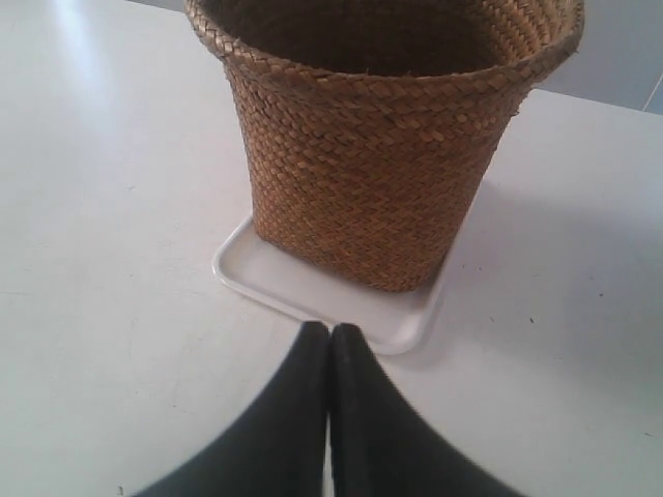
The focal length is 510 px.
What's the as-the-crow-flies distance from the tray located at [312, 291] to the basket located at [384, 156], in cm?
About 17.4 centimeters.
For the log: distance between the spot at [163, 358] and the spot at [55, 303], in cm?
About 11.2 centimeters.
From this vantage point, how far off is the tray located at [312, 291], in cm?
About 44.2 centimeters.
